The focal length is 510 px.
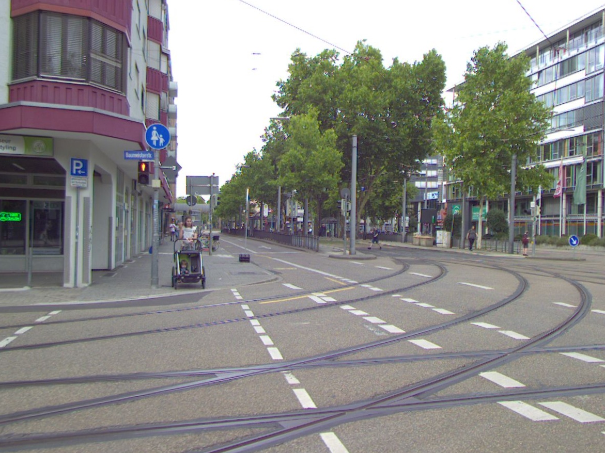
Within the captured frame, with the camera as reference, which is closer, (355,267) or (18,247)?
(18,247)

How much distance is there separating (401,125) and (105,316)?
48.3m

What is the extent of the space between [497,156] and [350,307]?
33.6 metres

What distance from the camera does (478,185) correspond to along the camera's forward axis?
1446 inches

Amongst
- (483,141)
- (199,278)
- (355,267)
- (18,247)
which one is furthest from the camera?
(483,141)

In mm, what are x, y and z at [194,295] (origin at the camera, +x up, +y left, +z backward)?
(-1399, 2273, -10644)

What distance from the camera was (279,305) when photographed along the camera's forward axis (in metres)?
9.51

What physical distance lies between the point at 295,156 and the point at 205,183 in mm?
8502

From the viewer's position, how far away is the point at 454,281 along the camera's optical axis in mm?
14070

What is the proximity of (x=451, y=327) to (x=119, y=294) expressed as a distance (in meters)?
6.90

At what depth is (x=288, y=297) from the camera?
10443 millimetres

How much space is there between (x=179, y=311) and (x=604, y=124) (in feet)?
204

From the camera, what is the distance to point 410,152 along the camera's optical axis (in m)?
58.7

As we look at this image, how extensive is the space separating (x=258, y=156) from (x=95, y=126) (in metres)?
49.7

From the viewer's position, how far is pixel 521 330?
25.4 feet

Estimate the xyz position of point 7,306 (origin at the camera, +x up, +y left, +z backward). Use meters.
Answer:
(-1.38, 5.28, -8.96)

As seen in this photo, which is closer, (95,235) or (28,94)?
(28,94)

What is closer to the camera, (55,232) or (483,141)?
(55,232)

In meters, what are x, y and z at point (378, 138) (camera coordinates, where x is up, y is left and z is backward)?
(8.80, -7.83, -52.72)

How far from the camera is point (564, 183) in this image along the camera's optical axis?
62.8m

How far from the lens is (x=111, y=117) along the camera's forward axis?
11.5 meters

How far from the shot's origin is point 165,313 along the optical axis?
847 centimetres

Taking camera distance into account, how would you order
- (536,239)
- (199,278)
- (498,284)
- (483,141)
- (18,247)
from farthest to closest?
(536,239) > (483,141) > (18,247) > (498,284) > (199,278)
